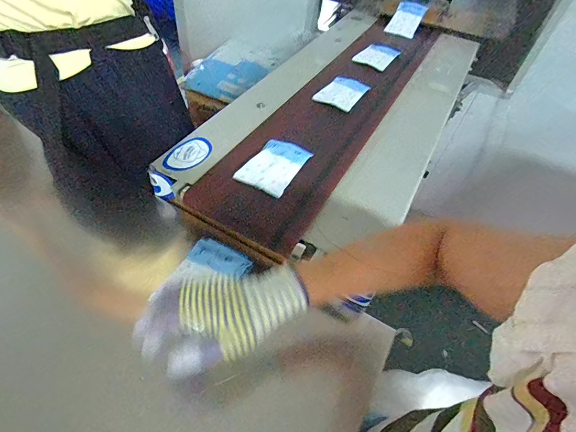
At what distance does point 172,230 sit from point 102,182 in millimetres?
159

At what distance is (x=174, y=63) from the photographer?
1.596m

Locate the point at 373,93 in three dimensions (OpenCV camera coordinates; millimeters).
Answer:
(209, -302, 852)

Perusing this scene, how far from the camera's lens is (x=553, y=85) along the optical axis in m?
0.980

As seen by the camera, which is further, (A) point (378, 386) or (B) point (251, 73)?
(B) point (251, 73)

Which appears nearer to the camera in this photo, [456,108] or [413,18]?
[413,18]

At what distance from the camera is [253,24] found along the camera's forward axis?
53.35 inches

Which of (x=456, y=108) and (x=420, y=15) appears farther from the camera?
(x=456, y=108)

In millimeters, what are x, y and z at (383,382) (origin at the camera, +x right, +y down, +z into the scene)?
(173, 306, 635)

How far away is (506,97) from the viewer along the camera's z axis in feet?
4.060

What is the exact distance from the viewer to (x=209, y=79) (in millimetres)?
1207

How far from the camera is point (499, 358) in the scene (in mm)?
246

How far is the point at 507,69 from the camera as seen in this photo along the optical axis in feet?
3.934

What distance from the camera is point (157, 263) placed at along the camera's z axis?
746 mm

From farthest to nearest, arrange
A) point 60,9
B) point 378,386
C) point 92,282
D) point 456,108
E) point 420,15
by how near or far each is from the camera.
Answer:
point 456,108 > point 420,15 > point 92,282 > point 378,386 > point 60,9

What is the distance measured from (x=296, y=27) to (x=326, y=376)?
118.4cm

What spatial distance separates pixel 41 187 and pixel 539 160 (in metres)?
1.609

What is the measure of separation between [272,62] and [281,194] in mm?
997

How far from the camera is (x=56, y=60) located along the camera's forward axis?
1.514 ft

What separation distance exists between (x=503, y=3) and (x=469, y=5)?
0.116m

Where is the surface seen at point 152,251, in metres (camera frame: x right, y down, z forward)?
(-0.299, 0.078, 0.727)

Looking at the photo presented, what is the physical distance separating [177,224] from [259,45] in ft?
3.283

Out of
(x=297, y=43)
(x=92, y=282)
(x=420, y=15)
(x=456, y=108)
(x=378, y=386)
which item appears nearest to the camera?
(x=378, y=386)
